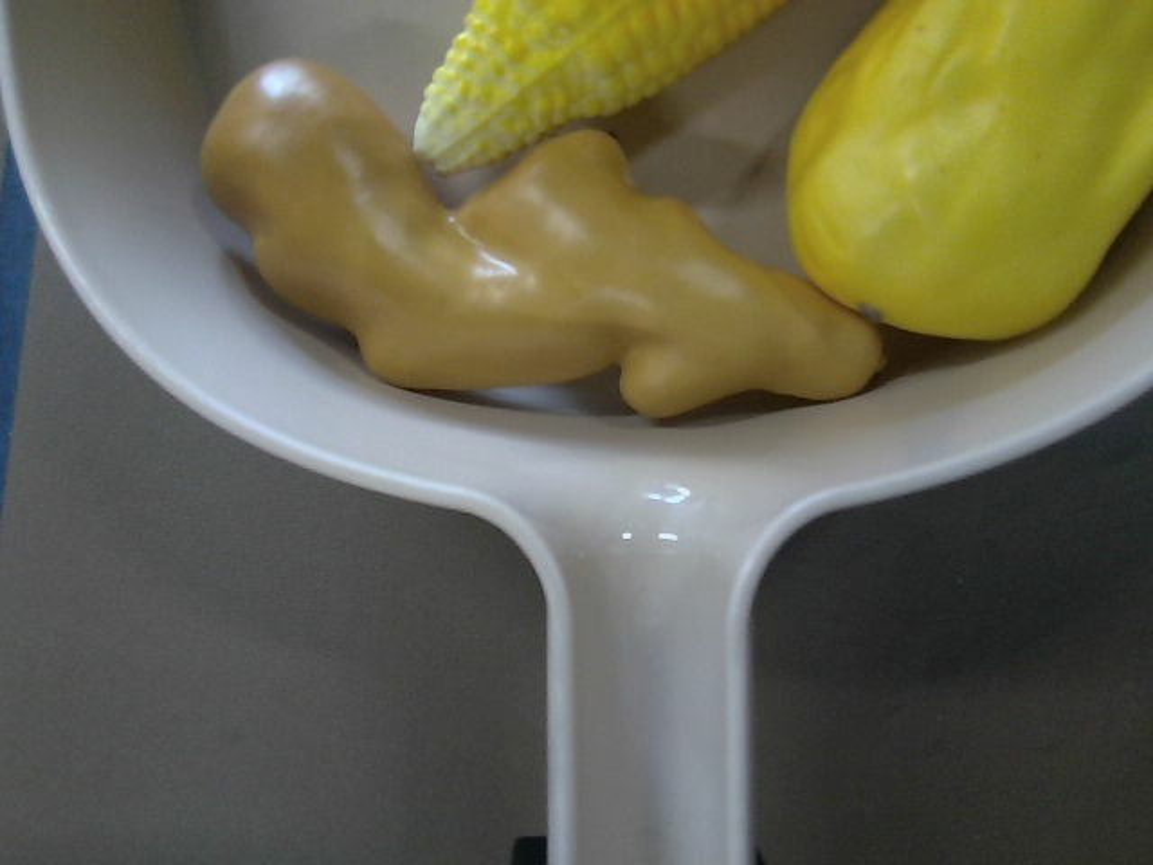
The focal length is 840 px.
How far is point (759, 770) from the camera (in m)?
0.197
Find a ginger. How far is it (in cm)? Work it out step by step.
Location: (562, 274)
Edges: (209, 189), (880, 351)
Apparent size = √((880 - 209)² + (351 - 189)²) = 690 px
Actual size ≈ 12.3 cm
Depth = focal length · actual size / apparent size = 840 · 12.3 / 690 = 15.0 cm
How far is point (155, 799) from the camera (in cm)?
19.6
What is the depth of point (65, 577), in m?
0.197
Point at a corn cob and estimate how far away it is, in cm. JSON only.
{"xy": [530, 67], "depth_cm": 14.9}
